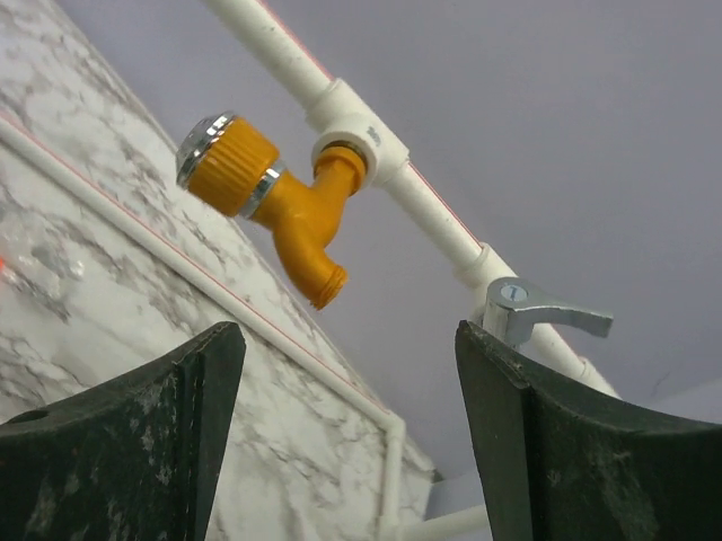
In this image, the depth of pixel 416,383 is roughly 76.5 centimetres.
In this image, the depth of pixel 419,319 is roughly 71.7 centimetres.
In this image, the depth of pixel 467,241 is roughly 30.5 centimetres.
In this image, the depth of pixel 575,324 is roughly 23.9 centimetres.
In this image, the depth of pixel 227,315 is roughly 63.1 centimetres.
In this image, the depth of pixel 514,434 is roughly 8.9 centimetres.
